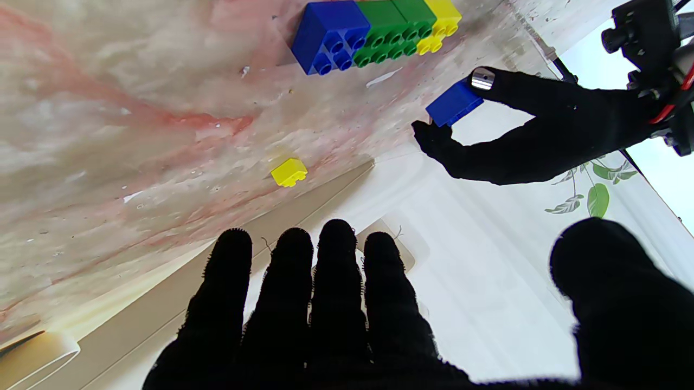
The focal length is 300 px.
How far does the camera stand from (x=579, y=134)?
0.680ft

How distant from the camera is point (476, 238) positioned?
26.79 inches

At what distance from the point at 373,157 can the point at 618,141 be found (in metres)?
0.433

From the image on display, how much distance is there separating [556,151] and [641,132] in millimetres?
58

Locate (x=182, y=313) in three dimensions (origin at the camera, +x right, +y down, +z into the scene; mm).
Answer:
(-239, 185, 455)

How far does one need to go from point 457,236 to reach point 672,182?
32.01 inches

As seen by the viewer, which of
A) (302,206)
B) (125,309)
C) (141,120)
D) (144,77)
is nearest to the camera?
(144,77)

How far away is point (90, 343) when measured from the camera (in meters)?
0.420

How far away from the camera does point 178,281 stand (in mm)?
471

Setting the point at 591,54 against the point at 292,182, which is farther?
the point at 591,54

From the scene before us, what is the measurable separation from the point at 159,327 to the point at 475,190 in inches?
27.82

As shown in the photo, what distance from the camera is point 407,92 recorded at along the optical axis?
1.155ft

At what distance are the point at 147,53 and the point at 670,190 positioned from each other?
53.98 inches

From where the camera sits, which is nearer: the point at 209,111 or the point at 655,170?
the point at 209,111

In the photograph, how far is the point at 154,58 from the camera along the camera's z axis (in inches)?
5.03

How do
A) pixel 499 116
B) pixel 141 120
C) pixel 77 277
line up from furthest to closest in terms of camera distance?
pixel 499 116 → pixel 77 277 → pixel 141 120

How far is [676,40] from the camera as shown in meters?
0.186

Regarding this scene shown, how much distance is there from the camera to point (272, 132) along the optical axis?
10.05 inches

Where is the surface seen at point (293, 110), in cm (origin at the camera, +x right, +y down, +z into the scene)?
(-3.6, -6.7, 23.9)

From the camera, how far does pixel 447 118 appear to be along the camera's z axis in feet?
0.778

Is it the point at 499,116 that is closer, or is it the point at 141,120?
the point at 141,120

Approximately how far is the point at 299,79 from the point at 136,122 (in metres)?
0.101

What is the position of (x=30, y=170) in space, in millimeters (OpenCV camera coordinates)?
(-153, -12, 145)
